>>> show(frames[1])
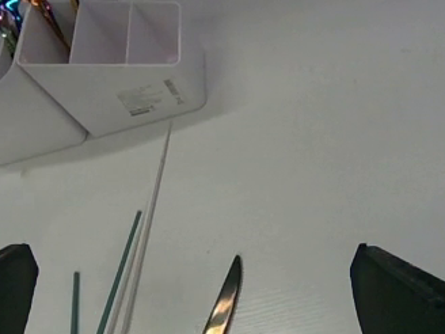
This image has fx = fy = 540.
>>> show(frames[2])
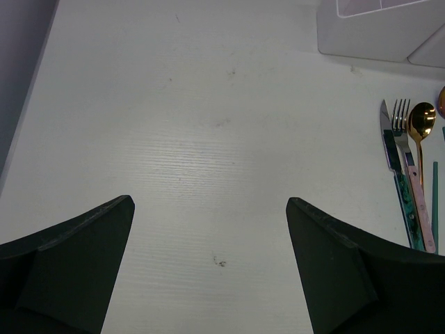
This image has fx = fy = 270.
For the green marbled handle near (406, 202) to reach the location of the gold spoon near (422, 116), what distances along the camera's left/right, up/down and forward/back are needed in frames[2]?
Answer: right by 3.7 centimetres, up by 11.8 centimetres, forward by 2.2 centimetres
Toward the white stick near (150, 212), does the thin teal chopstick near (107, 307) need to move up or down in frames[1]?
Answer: up
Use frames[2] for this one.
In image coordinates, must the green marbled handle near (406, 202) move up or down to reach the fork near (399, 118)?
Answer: up
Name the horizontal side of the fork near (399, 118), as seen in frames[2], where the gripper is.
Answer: left
